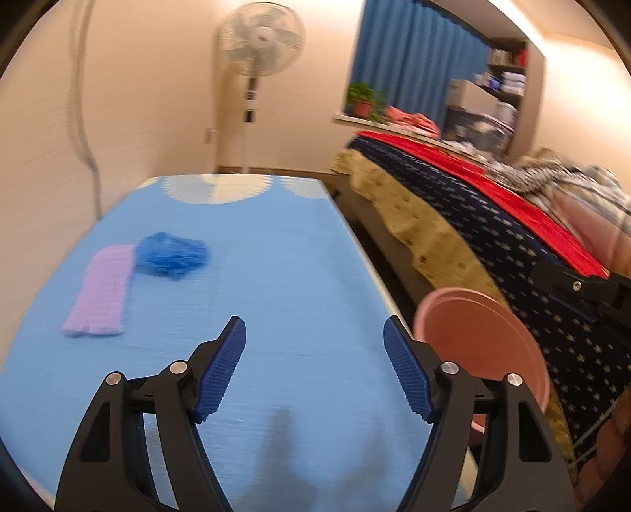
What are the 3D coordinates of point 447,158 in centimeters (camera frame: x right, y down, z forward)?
(52.8, -39.9, 81.7)

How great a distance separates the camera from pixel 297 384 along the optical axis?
0.183 m

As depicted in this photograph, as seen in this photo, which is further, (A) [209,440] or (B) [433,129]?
(B) [433,129]

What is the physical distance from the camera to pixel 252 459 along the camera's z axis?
12.2 cm

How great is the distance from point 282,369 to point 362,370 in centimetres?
7.2

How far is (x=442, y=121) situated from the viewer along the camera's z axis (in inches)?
79.94

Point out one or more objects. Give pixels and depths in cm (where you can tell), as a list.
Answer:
- table (276, 256): 32.5 cm
- blue wad (172, 254): 26.0 cm
- pedestal fan (260, 39)

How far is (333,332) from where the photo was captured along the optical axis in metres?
0.236

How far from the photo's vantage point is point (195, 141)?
0.890 metres

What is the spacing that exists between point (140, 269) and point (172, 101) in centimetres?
62.1

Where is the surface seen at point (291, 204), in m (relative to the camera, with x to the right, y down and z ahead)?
(-0.048, -0.104, 0.468)

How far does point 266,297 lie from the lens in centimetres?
26.0

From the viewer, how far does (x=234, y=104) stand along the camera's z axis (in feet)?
3.982

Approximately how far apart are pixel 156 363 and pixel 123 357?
0.038m

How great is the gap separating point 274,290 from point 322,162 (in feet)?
4.834

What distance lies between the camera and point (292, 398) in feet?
0.561

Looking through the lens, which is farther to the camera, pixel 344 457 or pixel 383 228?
pixel 383 228
